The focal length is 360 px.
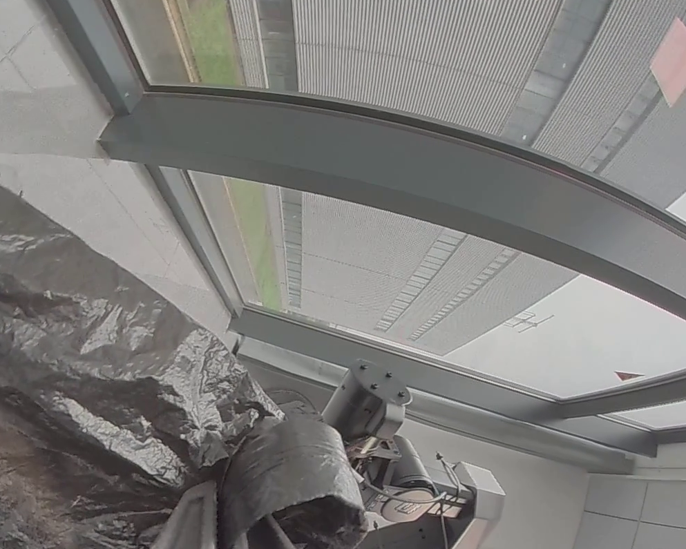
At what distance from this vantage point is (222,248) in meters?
1.351

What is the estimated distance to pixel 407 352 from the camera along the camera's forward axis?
2.045 metres

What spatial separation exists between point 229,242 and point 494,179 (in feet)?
3.202

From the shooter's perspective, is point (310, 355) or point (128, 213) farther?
point (310, 355)

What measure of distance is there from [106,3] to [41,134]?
0.270 metres

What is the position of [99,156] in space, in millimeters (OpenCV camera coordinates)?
(-484, -262, 609)

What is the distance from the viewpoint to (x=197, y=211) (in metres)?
1.065

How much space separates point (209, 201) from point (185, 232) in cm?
13.7

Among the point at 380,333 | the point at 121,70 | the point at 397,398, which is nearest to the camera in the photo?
the point at 397,398

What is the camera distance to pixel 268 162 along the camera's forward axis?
1.953 ft

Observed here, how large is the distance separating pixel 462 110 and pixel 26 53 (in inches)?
28.78

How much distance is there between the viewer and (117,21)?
19.43 inches

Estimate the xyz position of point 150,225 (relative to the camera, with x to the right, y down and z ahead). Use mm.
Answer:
(-518, -145, 887)

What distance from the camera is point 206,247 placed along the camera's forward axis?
121.8cm

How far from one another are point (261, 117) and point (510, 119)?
17.46 inches

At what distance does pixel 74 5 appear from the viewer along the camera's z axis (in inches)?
15.37

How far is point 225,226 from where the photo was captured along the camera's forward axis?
4.020 ft

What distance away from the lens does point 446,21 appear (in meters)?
0.481

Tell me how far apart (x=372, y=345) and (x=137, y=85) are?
1.739 m

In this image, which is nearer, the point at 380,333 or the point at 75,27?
the point at 75,27

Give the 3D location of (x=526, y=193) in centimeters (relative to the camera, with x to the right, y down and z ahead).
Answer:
(32.7, -14.2, 63.4)

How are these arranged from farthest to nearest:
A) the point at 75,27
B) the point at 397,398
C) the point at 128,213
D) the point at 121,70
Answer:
the point at 128,213, the point at 121,70, the point at 75,27, the point at 397,398

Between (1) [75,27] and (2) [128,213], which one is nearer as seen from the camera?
(1) [75,27]
